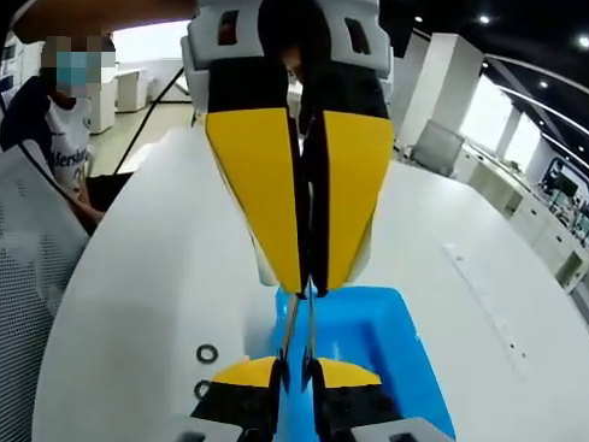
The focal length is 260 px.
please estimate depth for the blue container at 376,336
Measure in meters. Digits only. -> 0.226
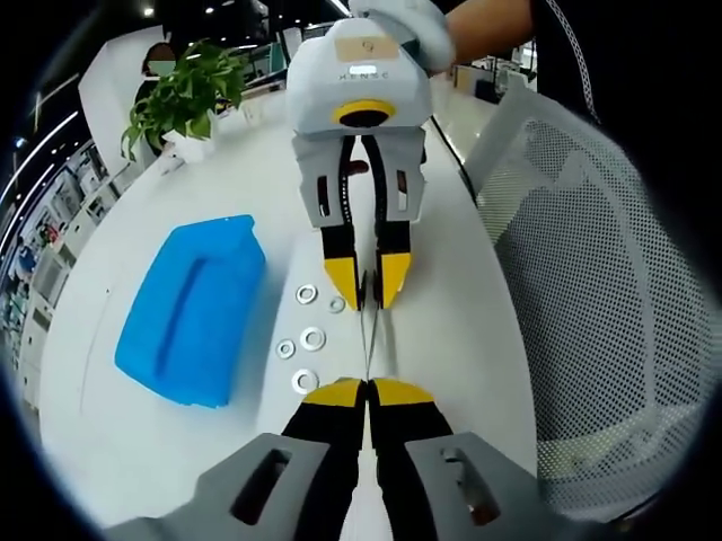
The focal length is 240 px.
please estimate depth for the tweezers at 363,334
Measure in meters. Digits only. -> 0.176
